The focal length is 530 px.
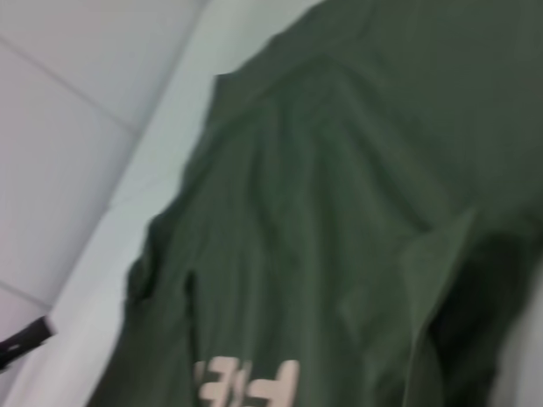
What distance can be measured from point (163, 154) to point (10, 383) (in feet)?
1.463

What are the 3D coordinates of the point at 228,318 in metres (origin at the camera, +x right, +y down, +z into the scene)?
(-0.035, 0.092, 0.424)

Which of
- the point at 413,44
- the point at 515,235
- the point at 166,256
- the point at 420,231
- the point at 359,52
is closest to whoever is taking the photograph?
the point at 515,235

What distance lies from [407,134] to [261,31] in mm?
508

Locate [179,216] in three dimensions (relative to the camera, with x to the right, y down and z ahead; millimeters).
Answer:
(-110, 16, 639)

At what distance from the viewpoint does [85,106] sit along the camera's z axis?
1054mm

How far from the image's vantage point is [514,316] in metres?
0.237

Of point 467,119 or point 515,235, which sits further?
point 467,119

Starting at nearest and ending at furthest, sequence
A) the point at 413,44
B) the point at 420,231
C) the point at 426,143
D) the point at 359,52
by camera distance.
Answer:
the point at 420,231
the point at 426,143
the point at 413,44
the point at 359,52

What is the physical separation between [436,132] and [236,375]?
0.214 meters

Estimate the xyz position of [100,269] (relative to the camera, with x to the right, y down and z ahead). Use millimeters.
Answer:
(-260, 100, 812)

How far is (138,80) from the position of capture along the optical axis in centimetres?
114.6

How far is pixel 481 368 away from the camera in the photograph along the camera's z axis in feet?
0.772

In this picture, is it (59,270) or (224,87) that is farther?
(59,270)

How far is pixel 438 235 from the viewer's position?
26.8 cm

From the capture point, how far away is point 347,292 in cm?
33.0

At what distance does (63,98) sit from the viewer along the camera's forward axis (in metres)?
1.027

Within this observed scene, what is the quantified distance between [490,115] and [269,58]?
434 mm

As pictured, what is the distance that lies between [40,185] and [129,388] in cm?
59.4

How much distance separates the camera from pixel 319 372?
30.4 cm

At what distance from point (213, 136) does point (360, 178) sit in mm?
334

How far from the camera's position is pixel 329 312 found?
0.331 metres

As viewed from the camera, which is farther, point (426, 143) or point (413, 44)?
point (413, 44)
